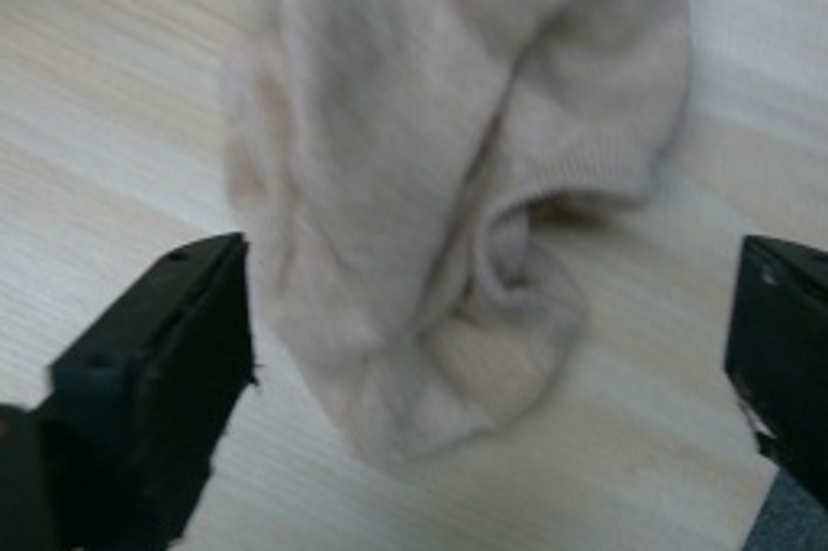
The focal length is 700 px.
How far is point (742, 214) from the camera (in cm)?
15.5
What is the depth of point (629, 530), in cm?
15.8
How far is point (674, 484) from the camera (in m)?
0.157
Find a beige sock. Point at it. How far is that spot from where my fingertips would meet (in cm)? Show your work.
Where the fingertips would meet: pixel (482, 275), depth ≈ 11.2 cm
Beige sock: pixel (459, 82), depth ≈ 16.0 cm
Forward = object depth − fingertip depth = 16.0 − 11.2 = 4.8 cm
Right of the fingertips ≈ -0.2 cm
Down from the fingertips ≈ -4.1 cm
Straight-line distance = √(forward² + right² + down²) = √(4.8² + (-0.2)² + (-4.1)²) = 6.3 cm
